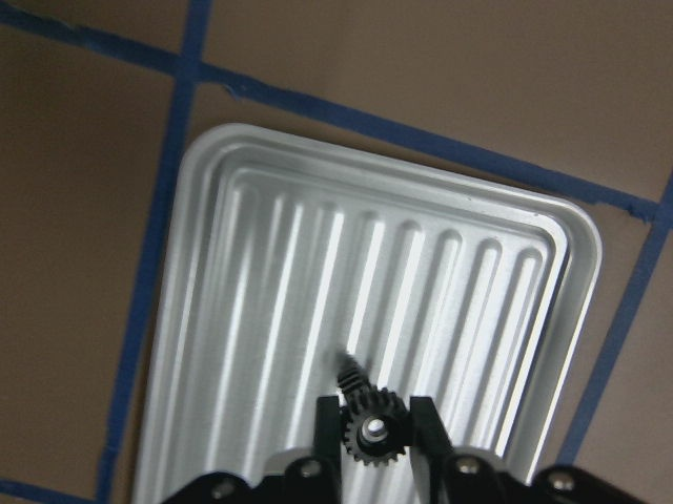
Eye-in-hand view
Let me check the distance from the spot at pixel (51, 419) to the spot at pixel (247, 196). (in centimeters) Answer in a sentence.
The distance separating the spot at pixel (51, 419) and the spot at pixel (247, 196) is roughly 16.1 cm.
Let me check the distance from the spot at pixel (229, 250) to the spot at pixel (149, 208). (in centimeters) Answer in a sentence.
The distance separating the spot at pixel (229, 250) and the spot at pixel (149, 208) is roughly 4.3 cm.
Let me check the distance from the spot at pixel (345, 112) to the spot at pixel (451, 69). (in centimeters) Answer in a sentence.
The distance separating the spot at pixel (345, 112) and the spot at pixel (451, 69) is roughly 5.2 cm.
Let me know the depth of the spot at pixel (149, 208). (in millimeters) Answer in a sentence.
The spot at pixel (149, 208) has a depth from the camera of 236 mm.
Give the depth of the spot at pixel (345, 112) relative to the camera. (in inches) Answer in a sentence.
The range from the camera to the spot at pixel (345, 112) is 9.0 in.
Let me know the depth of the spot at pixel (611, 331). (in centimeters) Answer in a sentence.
The camera sees the spot at pixel (611, 331) at a depth of 25.0 cm.
